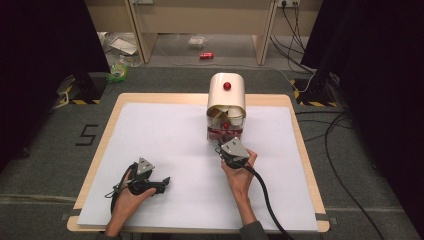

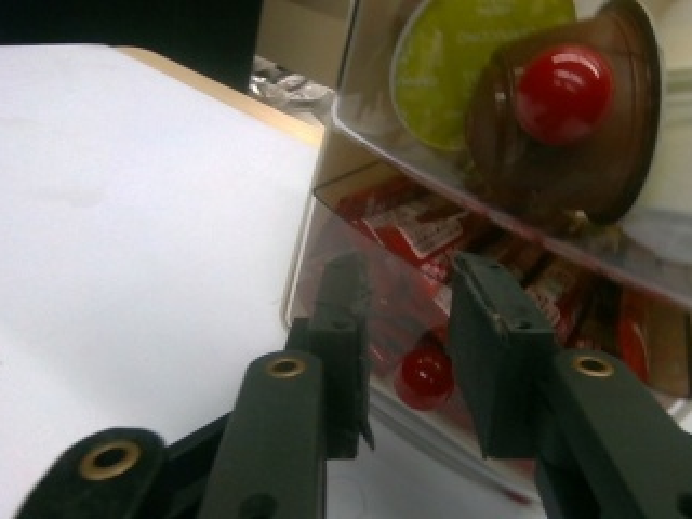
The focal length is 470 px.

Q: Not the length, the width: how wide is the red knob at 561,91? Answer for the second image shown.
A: 1.7 centimeters
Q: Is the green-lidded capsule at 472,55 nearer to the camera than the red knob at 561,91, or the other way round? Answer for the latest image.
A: the red knob
